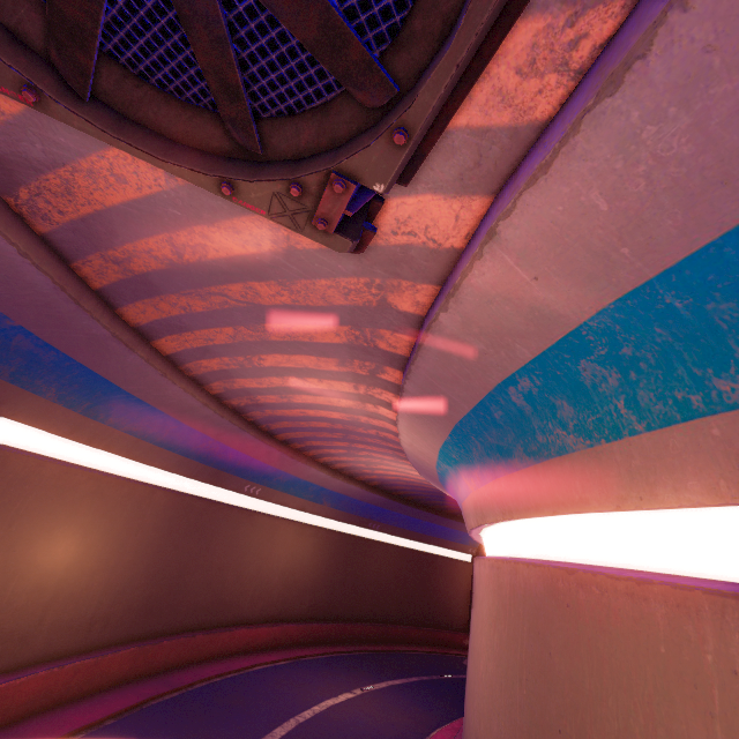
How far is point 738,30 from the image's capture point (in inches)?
95.1

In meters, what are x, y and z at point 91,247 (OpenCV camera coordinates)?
(-5.92, -2.60, 7.87)

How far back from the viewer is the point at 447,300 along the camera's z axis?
5812 mm

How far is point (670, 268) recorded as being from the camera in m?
3.62

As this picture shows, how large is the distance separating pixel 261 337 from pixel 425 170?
7304 mm

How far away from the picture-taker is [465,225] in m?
5.15

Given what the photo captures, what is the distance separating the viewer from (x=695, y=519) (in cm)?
457

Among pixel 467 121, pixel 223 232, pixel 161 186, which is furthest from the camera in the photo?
pixel 223 232

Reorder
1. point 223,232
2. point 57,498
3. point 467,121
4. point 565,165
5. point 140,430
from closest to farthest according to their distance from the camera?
point 565,165
point 467,121
point 223,232
point 57,498
point 140,430

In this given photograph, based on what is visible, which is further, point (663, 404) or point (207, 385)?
point (207, 385)

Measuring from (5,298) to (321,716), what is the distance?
66.4 feet

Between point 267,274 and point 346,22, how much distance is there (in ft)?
17.6

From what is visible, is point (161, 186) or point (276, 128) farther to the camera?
point (161, 186)

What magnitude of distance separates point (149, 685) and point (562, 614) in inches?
730

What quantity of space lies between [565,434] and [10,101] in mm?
9432

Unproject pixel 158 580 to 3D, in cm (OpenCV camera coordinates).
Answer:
(-1004, 1004, 1761)

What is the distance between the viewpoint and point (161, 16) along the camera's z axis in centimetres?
358

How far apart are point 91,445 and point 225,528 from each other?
1069 cm

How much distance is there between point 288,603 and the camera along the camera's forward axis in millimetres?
26000

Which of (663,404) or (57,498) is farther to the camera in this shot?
(57,498)

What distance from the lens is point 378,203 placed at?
5.35m

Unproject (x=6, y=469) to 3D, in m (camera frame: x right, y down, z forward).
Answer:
(-10.76, 2.96, 10.95)

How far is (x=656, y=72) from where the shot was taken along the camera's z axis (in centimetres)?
276
